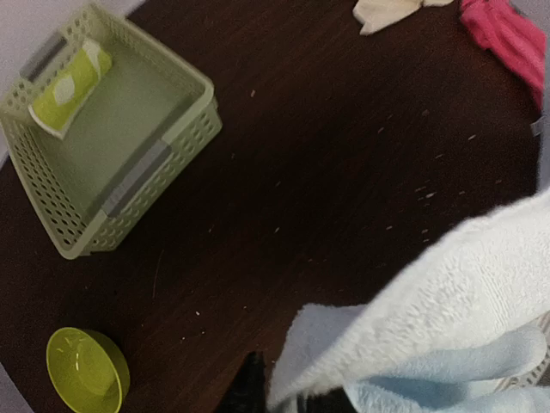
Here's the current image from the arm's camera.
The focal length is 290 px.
Q: To tow the lime-green towel located at (54,109) closer to the centre of the photo, which side of it should the rope be tied to, left or right?
A: right
Q: After a horizontal flip of this frame, like a selfie preview, where would the cream-white towel located at (376,15) appear: left or right?
A: left
